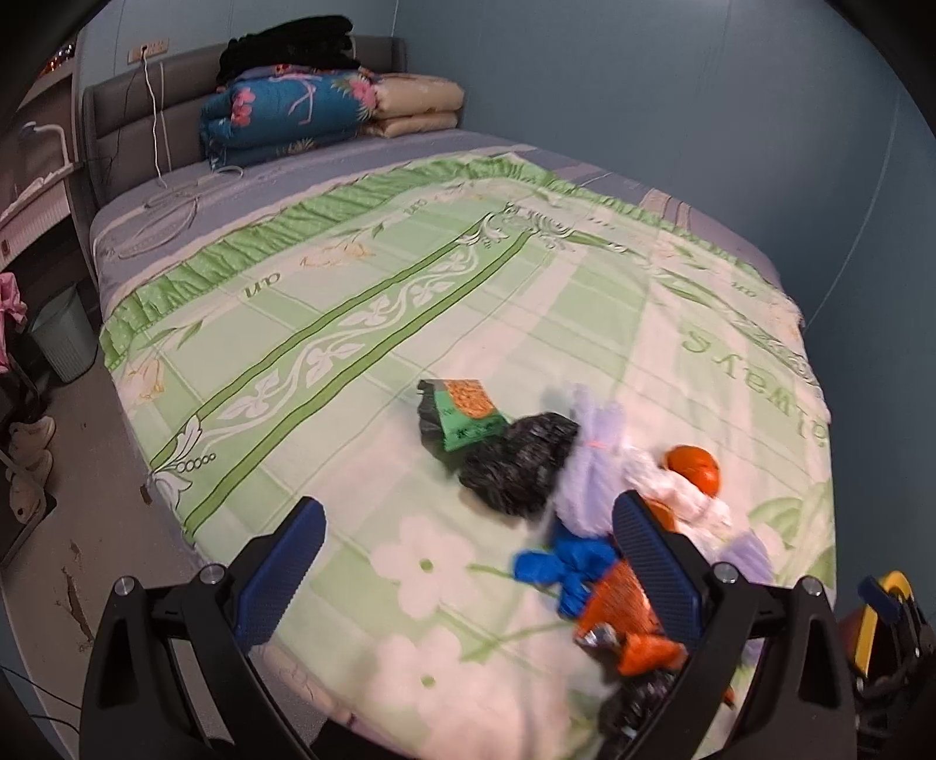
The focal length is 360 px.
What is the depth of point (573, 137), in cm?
133.8
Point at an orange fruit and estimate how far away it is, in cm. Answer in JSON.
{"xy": [694, 463], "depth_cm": 27.7}
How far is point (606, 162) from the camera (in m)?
1.329
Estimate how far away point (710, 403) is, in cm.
38.0
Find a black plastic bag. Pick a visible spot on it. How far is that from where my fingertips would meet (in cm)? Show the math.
Where the fingertips would meet: at (467, 491), depth: about 13.1 cm
Black plastic bag: at (512, 470), depth: about 23.2 cm
Ahead = object depth - fingertip depth = 23.2 - 13.1 = 10.1 cm
Right of the fingertips: about 2.9 cm
Down from the fingertips: about 1.3 cm
Total distance = sqrt(ahead^2 + right^2 + down^2) = sqrt(10.1^2 + 2.9^2 + 1.3^2) = 10.6 cm
